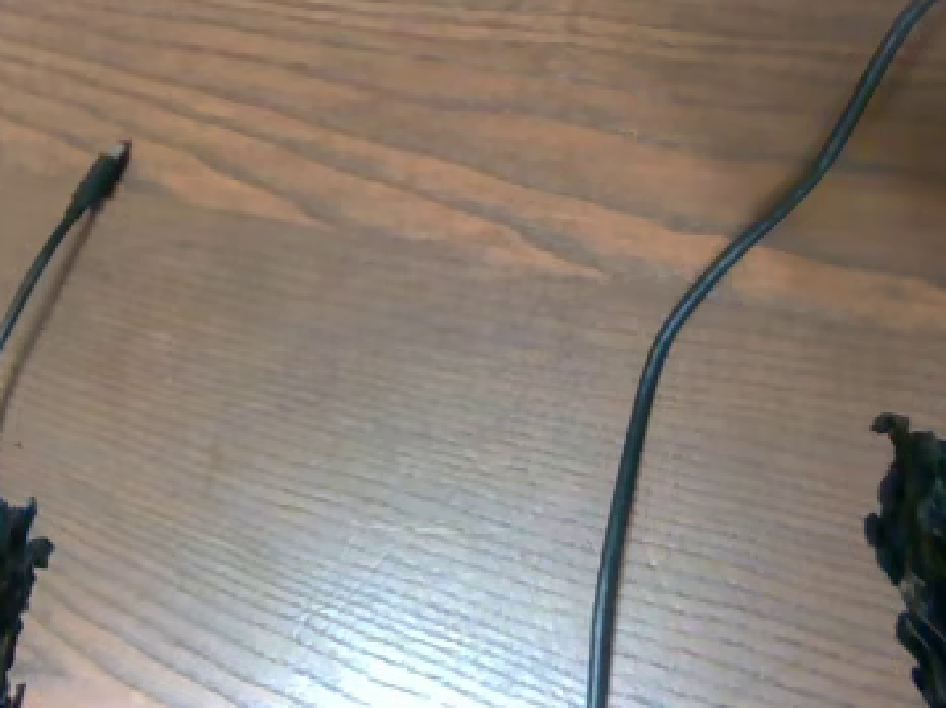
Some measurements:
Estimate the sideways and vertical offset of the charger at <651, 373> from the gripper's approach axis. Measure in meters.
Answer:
Right by 0.071 m, then down by 0.079 m.
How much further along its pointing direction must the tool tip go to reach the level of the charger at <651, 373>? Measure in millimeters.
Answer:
~151 mm.
